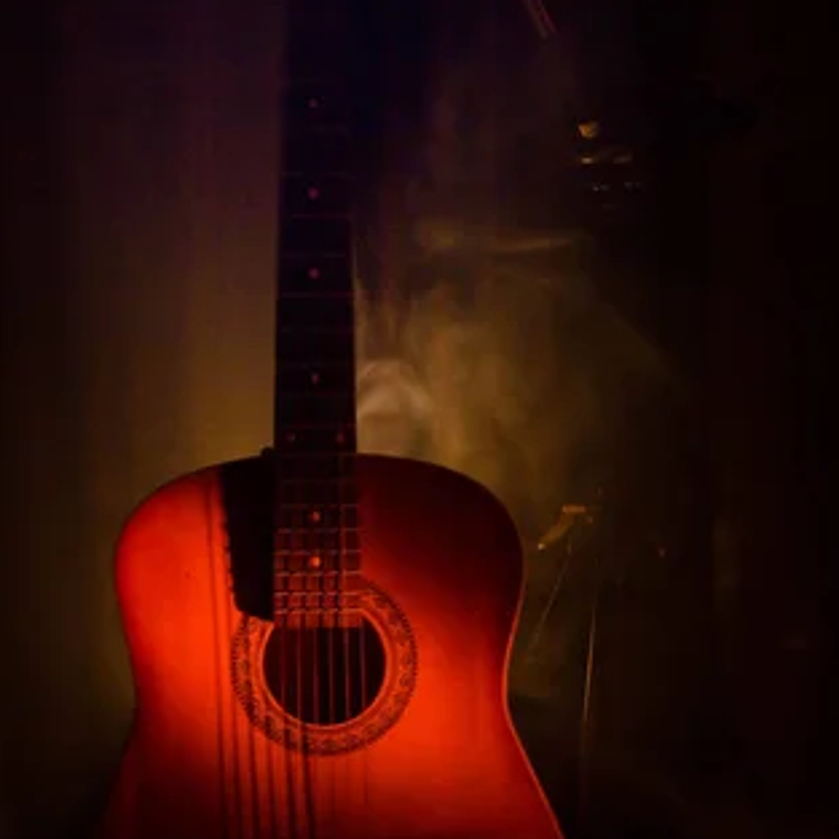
the sound hole physical width (millimeters): 91
distance the fretboard located at (317, 320) to the acoustic guitar located at (320, 714) (millimeters): 295
the acoustic guitar distance from lens (millimeters): 982
